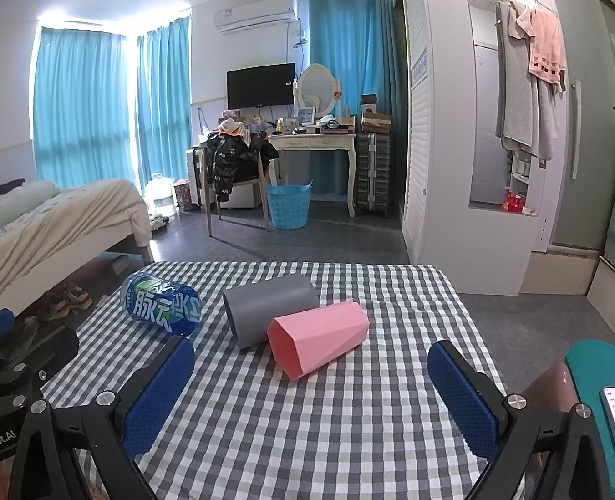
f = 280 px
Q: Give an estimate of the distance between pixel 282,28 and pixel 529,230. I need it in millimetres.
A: About 2784 millimetres
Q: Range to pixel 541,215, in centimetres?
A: About 102.4 centimetres
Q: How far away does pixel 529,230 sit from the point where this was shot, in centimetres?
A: About 104.1 centimetres
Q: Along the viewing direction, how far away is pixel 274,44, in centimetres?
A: About 229.6 centimetres
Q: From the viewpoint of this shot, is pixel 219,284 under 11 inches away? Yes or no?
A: No
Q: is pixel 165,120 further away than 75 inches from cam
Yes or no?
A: Yes
